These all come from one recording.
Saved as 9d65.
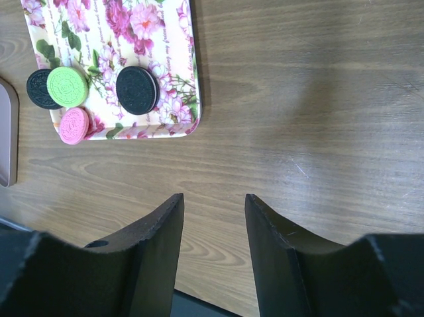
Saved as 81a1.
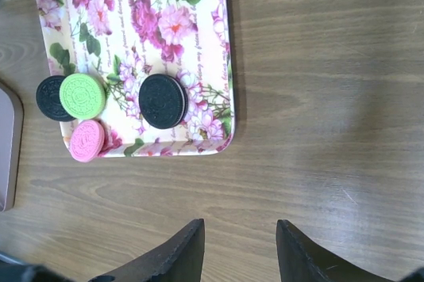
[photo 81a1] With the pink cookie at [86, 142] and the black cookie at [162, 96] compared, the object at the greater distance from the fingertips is the pink cookie.
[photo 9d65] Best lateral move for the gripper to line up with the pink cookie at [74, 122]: left.
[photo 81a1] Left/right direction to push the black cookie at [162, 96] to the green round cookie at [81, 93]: left.
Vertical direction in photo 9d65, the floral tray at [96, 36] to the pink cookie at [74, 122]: down.
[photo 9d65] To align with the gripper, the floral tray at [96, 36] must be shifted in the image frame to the right.
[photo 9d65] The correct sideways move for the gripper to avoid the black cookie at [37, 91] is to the right.
